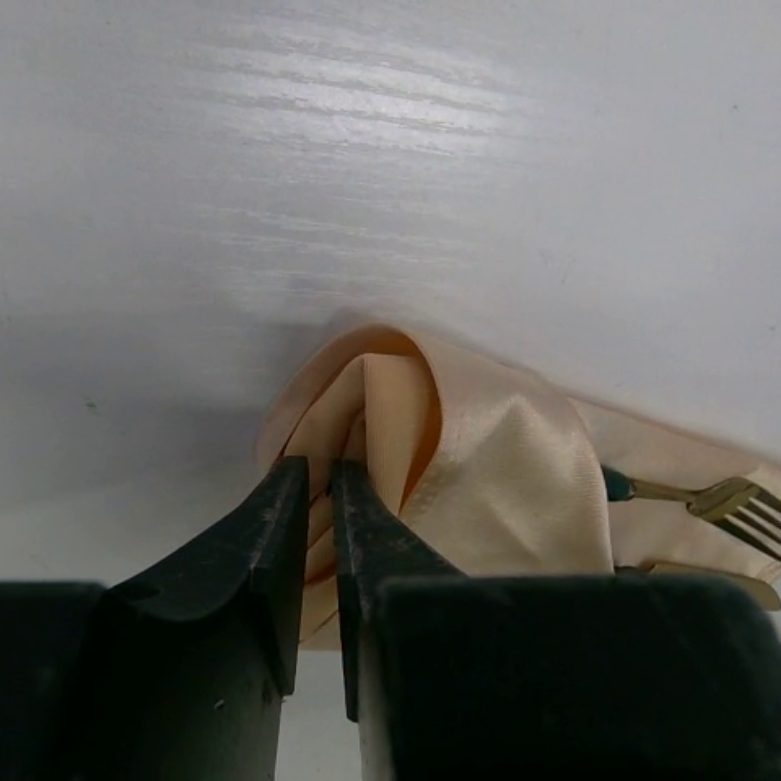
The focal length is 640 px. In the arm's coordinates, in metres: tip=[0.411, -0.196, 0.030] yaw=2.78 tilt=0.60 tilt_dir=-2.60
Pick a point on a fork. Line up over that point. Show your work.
Fork: at (736, 503)
Going straight down, the gripper lands at: (318, 467)
Gap right in the image: about 0.169 m
Gap up in the image: about -0.059 m
Image right, in the arm's axes = (cos(yaw), sin(yaw)) = (cos(2.78), sin(2.78)) = (-0.935, 0.354)
Image up, in the arm's axes = (-sin(yaw), cos(yaw)) = (-0.354, -0.935)
Move = gap right * image right + gap up * image up = 0.169 * (-0.935, 0.354) + (-0.059) * (-0.354, -0.935) = (-0.137, 0.115) m
Target = tip + move = (0.411, -0.196) + (-0.137, 0.115) = (0.274, -0.081) m
Distance to move = sqrt((-0.137)^2 + 0.115^2) = 0.179 m
Lined up before moving (within 0.02 m)? 0.179 >= 0.02, so no
